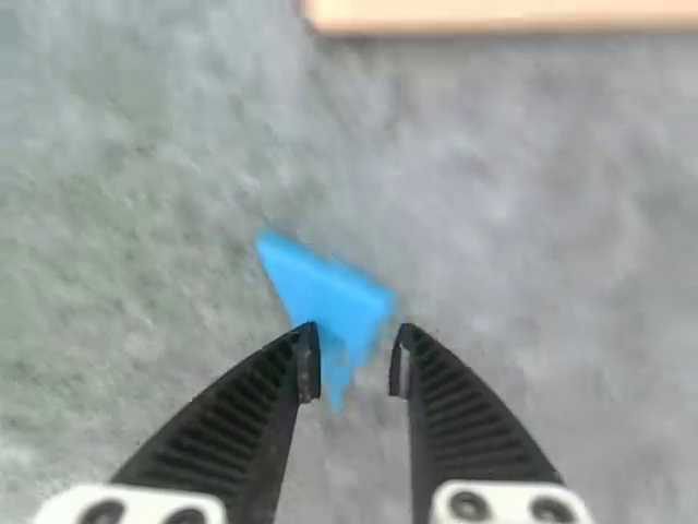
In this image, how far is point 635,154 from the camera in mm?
110

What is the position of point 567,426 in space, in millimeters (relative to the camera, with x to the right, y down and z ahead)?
(61, 48, 145)

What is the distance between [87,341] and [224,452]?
0.069 meters

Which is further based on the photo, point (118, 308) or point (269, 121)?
point (118, 308)

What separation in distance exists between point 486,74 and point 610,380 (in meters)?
0.091

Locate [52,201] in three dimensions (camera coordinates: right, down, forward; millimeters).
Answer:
(-71, -14, 114)

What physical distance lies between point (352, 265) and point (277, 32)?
0.180ft

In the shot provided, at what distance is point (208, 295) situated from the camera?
0.127 m

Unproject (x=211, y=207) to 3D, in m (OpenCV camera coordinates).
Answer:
(-0.035, -0.013, 0.116)

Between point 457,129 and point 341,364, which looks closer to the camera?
point 457,129

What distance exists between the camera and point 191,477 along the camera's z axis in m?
0.079

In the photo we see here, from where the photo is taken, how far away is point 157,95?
10.5 centimetres

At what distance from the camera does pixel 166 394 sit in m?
0.142

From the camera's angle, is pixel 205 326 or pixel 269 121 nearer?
pixel 269 121

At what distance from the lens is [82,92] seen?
0.104 meters

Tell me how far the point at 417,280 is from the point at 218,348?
0.057 m

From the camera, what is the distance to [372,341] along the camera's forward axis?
0.437 ft

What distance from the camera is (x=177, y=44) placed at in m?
0.101

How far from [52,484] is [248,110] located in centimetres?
14.0

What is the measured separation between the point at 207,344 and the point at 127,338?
21 millimetres

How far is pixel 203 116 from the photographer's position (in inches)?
4.20
